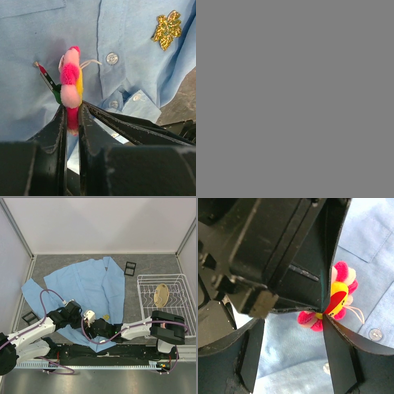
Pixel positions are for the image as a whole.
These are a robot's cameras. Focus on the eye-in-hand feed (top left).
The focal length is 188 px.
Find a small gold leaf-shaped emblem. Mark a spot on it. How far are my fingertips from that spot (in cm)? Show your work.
Where the fingertips would meet: pixel (73, 109), depth ≈ 14.9 cm
Small gold leaf-shaped emblem: pixel (167, 29), depth ≈ 20.7 cm
Ahead = object depth - fingertip depth = 20.7 - 14.9 = 5.8 cm
Right of the fingertips ≈ 10.4 cm
Down from the fingertips ≈ -8.1 cm
Distance = √(ahead² + right² + down²) = √(5.8² + 10.4² + (-8.1)²) = 14.4 cm
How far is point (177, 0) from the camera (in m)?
0.193
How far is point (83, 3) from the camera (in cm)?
14.8
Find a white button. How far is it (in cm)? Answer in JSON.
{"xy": [112, 58], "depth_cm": 19.3}
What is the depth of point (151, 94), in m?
0.240
